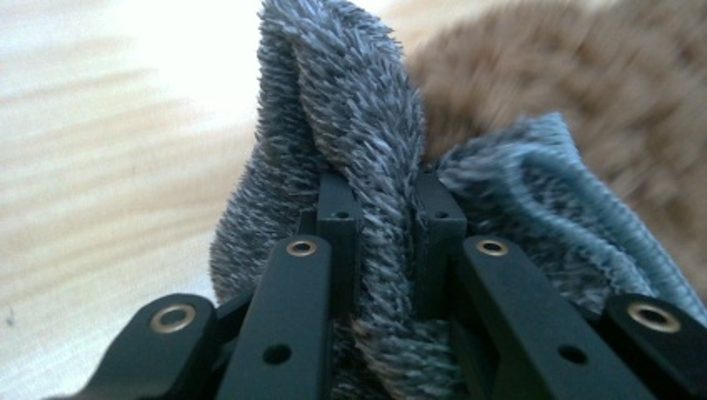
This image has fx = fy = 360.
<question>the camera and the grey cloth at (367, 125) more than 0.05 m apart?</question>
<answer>Yes</answer>
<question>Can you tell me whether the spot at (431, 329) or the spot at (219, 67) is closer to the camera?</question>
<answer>Should be the spot at (431, 329).</answer>
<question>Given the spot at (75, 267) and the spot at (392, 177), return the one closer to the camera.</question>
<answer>The spot at (392, 177) is closer.</answer>
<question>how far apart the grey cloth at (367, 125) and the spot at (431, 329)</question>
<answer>~0.054 m</answer>
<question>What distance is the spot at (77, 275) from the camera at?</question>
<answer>0.154 m.</answer>
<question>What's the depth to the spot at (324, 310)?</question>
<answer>It's about 0.060 m away.</answer>
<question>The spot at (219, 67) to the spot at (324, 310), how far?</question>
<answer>Roughly 0.220 m.</answer>
